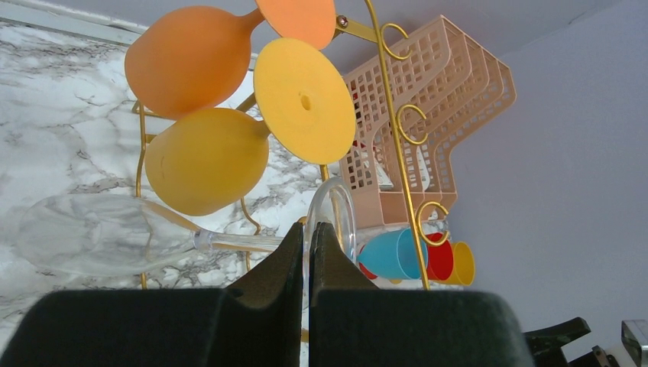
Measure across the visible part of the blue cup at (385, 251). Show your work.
Actual size ≈ 7.3 cm
Edges: (382, 233), (391, 279)
Size in the image = sqrt((391 - 382)^2 + (279 - 233)^2) = 47 px
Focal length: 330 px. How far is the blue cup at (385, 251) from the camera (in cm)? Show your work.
Depth = focal length * actual size / size in the image = 330 * 7.3 / 47 = 51.3 cm
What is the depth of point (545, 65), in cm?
80.4
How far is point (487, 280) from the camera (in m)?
0.945
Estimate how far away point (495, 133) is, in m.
0.897
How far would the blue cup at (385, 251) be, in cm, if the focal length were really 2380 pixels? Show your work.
Depth = focal length * actual size / size in the image = 2380 * 7.3 / 47 = 369.7 cm
